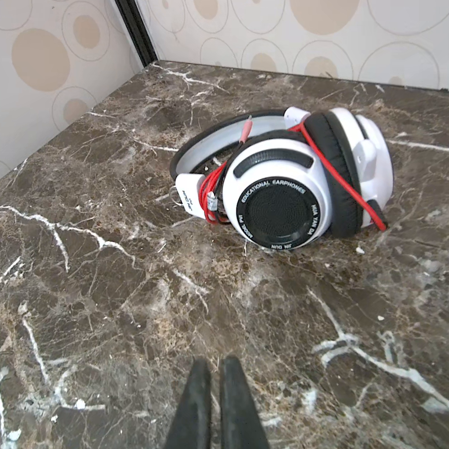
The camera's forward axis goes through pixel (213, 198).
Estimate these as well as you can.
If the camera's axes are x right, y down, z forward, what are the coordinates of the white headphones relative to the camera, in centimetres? (6.4, -1.4, 22.5)
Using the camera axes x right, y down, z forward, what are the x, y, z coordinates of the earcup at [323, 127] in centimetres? (8.2, -5.3, 23.3)
